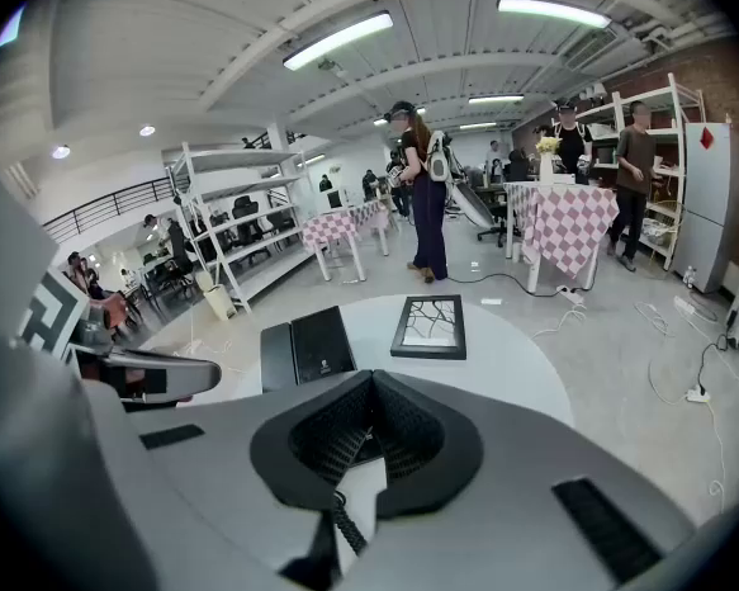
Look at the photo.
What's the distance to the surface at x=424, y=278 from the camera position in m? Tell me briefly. It's roughly 1.81 m from the lens.
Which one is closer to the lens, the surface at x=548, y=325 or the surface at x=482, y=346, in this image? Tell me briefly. The closer one is the surface at x=482, y=346.
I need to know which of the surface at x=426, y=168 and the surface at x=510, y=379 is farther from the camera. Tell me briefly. The surface at x=426, y=168 lies farther out.
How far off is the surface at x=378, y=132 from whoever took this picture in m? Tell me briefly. I'd estimate 4.48 m.
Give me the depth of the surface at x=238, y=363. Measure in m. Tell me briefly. Its depth is about 1.34 m.
